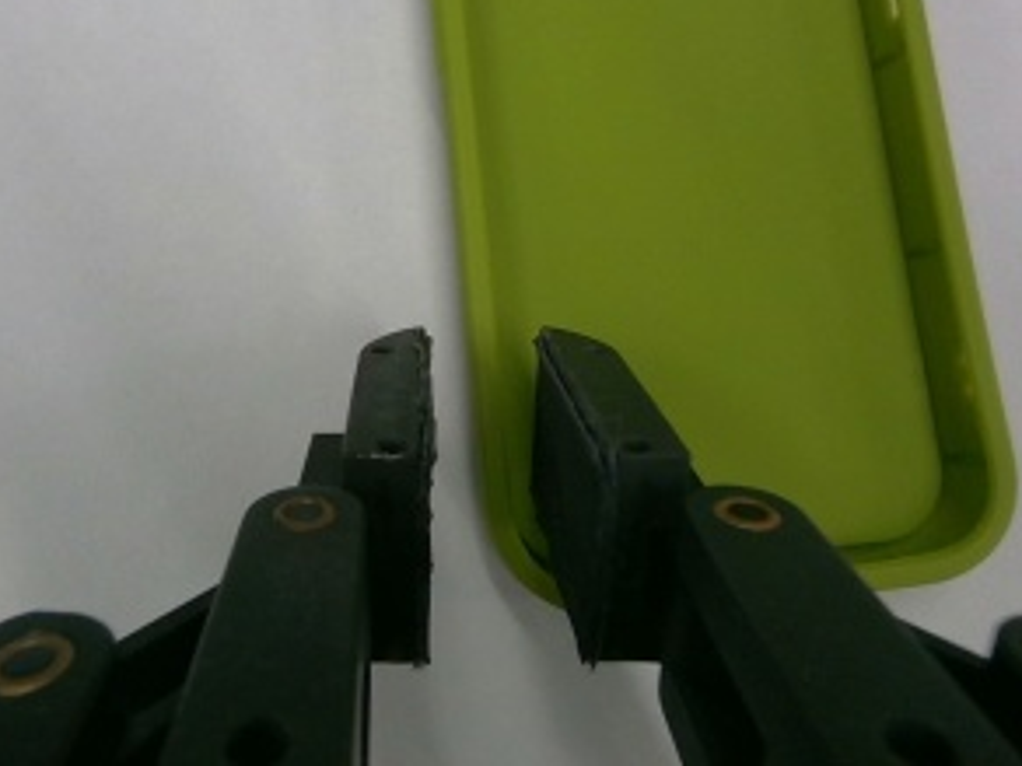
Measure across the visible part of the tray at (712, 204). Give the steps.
Physical span ≈ 7.8 cm
Opposite edges: (468, 277), (959, 226)
Span in pixels = √((959 - 468)² + (277 - 226)²) = 494 px
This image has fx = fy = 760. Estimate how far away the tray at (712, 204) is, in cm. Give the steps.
Depth = focal length × physical span / span in pixels = 760 × 7.8 / 494 = 12.0 cm
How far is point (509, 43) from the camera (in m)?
0.130
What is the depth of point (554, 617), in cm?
11.7
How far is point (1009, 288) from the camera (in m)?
0.124
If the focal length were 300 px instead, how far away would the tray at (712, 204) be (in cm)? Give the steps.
Depth = focal length × physical span / span in pixels = 300 × 7.8 / 494 = 4.7 cm
